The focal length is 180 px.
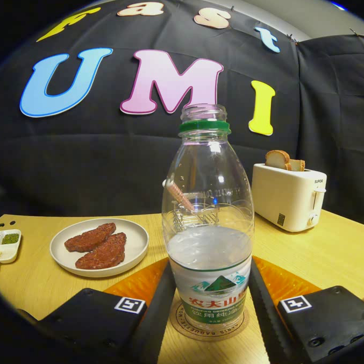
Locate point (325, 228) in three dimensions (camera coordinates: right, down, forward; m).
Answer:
(0.389, 0.150, 0.351)

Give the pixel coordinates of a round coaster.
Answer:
(183, 321)

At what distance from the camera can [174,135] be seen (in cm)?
52.9

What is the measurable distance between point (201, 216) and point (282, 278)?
7.5 cm

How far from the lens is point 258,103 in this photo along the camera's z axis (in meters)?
0.656

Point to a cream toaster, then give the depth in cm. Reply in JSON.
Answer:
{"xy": [288, 196], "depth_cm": 34.5}

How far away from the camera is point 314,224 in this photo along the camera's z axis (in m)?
0.342

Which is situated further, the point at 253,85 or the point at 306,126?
the point at 306,126

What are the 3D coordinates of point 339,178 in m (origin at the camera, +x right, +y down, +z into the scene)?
(0.859, -0.034, 0.692)

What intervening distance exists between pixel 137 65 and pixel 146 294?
62.8 cm

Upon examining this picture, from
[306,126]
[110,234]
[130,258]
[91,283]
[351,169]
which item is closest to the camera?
[91,283]

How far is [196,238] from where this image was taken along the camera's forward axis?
0.092m

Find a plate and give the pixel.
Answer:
(70, 260)

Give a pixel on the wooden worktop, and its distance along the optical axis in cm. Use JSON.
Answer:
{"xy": [350, 255], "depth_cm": 21.1}

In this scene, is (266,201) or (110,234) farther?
(266,201)

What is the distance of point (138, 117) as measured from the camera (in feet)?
1.569

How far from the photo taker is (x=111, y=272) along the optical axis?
21.5 centimetres

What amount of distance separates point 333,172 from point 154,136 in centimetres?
95.2

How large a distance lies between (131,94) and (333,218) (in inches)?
30.79

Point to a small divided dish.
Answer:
(1, 246)

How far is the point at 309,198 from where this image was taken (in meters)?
0.318

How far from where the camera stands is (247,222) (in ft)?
0.318
